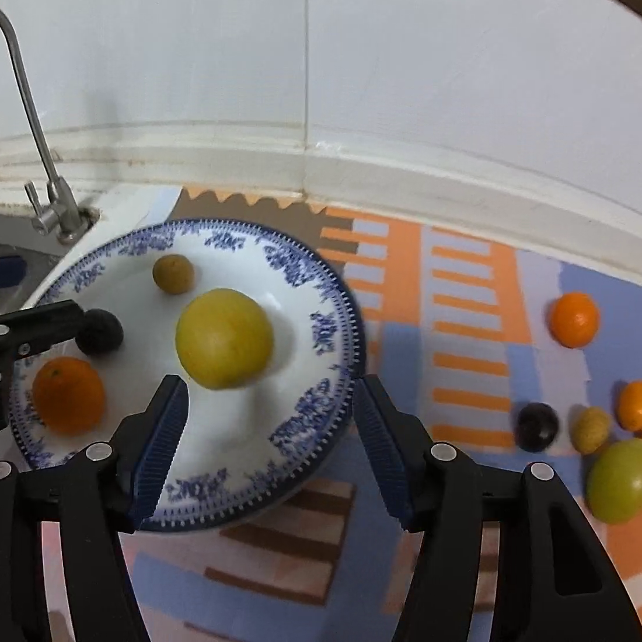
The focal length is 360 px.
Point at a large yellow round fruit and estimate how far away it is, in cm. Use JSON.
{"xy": [224, 337], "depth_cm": 16.5}
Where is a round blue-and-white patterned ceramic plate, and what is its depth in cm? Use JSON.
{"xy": [338, 326], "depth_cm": 19.9}
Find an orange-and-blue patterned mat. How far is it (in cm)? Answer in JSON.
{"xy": [456, 303], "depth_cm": 22.2}
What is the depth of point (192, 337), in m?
0.168
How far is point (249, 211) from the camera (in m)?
0.292
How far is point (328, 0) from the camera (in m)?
0.204
